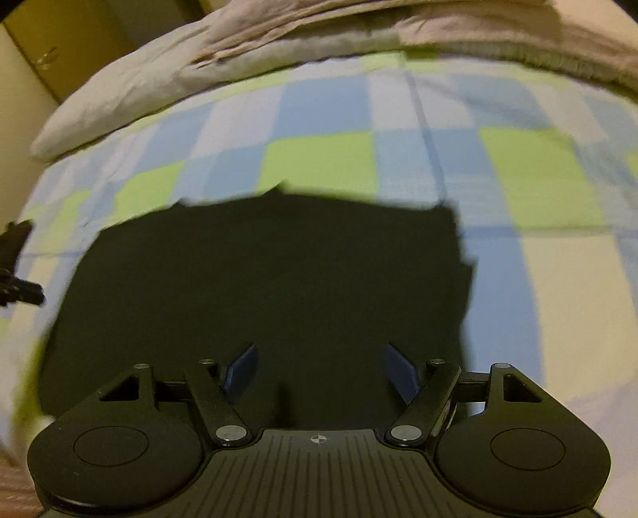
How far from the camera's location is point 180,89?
50.6cm

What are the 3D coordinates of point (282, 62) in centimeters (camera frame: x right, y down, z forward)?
(-8.1, -42.9, 47.6)

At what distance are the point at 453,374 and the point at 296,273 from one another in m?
0.207

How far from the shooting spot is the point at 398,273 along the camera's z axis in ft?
0.856

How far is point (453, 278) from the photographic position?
249 mm

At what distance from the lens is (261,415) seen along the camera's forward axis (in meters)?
0.220

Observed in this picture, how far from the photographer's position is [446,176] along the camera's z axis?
299 millimetres

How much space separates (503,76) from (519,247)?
0.384 m

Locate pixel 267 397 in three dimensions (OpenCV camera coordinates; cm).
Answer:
(-4.5, 10.0, 23.0)

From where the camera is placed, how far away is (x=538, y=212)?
258mm

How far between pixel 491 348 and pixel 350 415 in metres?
0.130

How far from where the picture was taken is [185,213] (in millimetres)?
346

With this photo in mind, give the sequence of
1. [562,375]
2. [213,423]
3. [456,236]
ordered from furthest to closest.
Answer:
[456,236]
[562,375]
[213,423]

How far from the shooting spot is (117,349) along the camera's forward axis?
276 mm

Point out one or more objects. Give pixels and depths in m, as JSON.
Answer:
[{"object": "checked bedsheet", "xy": [319, 167], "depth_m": 0.338}, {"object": "dark garment", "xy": [271, 287], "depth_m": 0.276}, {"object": "rumpled grey blanket", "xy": [239, 60], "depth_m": 0.467}]

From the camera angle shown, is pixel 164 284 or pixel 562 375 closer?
pixel 562 375

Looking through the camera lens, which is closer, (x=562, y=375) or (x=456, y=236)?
(x=562, y=375)

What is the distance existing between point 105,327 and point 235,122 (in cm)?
36.6
